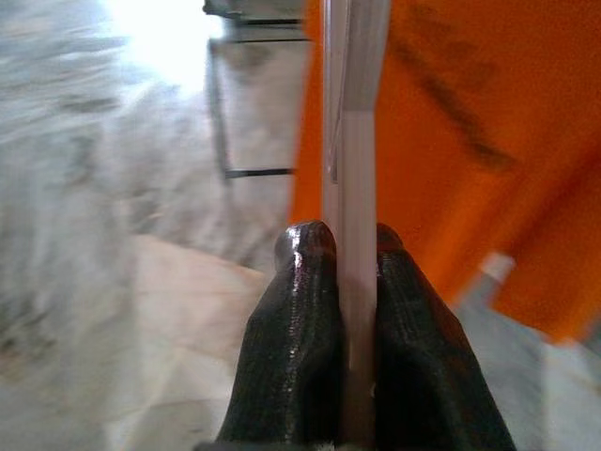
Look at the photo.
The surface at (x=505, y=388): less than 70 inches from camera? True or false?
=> True.
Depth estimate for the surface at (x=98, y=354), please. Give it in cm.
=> Approximately 80.8 centimetres.
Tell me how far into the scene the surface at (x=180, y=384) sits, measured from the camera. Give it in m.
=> Approximately 0.775 metres.
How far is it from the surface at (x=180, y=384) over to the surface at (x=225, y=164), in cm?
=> Approximately 57.9 centimetres.
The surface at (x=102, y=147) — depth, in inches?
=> Approximately 44.0 inches.
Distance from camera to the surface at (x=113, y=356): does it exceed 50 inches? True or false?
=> False.
